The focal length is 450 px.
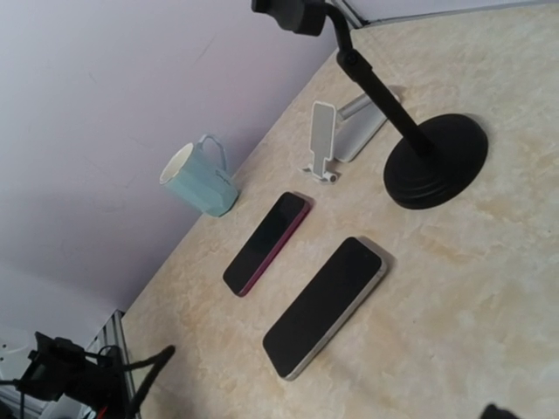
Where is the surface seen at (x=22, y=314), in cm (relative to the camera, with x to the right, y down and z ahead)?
(-47.4, 19.6, 75.6)

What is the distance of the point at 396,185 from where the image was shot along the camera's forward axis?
43.5 centimetres

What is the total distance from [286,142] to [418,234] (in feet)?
1.212

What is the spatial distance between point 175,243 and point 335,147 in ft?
1.353

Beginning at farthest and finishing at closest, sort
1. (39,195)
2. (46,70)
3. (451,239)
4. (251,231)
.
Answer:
(39,195) → (46,70) → (251,231) → (451,239)

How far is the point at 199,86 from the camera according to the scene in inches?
30.99

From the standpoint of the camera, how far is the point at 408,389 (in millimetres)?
308

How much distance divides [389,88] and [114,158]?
478 millimetres

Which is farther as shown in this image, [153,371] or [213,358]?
[153,371]

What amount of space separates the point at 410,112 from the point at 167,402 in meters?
0.466

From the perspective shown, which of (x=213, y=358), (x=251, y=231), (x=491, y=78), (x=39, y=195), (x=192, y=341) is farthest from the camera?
(x=39, y=195)

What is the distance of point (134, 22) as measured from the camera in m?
0.709

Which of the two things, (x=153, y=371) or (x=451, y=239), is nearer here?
(x=451, y=239)

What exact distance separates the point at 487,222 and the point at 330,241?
0.594 feet

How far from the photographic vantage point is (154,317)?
690 mm

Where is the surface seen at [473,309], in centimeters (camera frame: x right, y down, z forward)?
(14.7, 7.4, 30.9)

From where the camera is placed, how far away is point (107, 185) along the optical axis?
0.766m

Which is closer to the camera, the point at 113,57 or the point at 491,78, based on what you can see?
the point at 491,78

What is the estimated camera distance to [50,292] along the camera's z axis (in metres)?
0.770

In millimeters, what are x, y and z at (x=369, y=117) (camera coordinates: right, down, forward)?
(122, -120, 562)

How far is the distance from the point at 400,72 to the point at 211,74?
355 mm

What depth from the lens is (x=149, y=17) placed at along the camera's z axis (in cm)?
71.8

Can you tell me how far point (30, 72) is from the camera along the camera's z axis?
0.659m
